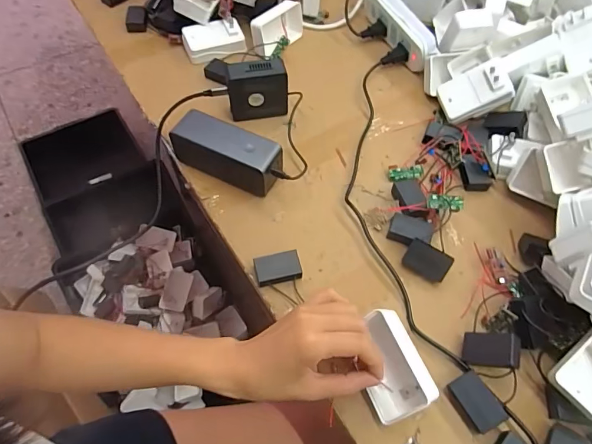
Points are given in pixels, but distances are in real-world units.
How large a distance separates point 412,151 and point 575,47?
0.250 metres

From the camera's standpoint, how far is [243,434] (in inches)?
18.92

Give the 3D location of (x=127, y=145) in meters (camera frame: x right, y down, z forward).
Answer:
(-0.525, -0.240, 1.289)

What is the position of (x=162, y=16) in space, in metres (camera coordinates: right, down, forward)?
(-0.200, -0.308, 0.618)

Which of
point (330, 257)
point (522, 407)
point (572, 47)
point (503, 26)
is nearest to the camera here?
point (522, 407)

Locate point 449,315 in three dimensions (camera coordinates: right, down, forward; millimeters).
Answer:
(161, 98, 425)

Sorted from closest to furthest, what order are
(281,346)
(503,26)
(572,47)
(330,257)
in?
(281,346) → (330,257) → (572,47) → (503,26)

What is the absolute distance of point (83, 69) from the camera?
1636 millimetres

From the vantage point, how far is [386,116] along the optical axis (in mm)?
571

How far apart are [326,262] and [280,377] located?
0.152 m

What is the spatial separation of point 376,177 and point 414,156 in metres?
0.055

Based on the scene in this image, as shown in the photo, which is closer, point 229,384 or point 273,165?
point 229,384

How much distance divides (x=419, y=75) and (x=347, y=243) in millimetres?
308

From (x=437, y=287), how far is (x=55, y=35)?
193.4 cm

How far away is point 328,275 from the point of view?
45.0 cm

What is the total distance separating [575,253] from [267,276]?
30.4cm

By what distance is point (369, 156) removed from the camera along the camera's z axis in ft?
1.747

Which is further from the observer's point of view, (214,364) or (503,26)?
(503,26)

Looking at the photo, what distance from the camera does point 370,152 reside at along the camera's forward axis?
53.7cm

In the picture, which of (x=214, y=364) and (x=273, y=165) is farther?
(x=273, y=165)

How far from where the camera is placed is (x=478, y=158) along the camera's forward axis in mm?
504

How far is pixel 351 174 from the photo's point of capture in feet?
1.699

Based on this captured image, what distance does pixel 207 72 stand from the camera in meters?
0.592
